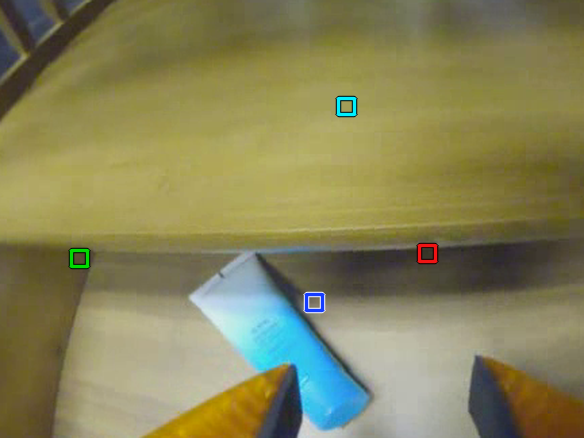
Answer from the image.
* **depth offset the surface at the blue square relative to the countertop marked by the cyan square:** 9 centimeters
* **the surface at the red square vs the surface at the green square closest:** the surface at the red square
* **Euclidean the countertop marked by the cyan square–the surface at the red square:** 12 centimeters
